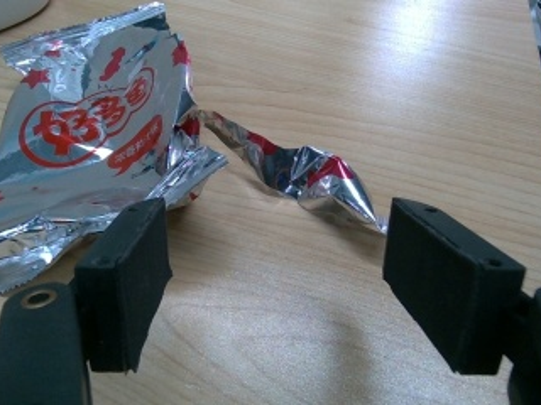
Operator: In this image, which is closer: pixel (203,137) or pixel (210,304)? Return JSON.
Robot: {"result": "pixel (210,304)"}
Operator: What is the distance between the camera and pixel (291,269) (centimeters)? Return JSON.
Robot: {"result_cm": 13.5}
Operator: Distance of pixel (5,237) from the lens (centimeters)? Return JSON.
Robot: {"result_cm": 11.4}
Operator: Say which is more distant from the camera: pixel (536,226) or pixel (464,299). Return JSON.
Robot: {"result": "pixel (536,226)"}
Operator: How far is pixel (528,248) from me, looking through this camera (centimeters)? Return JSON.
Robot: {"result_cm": 14.7}
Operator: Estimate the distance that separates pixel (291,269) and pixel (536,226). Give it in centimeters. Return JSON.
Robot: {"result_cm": 10.1}
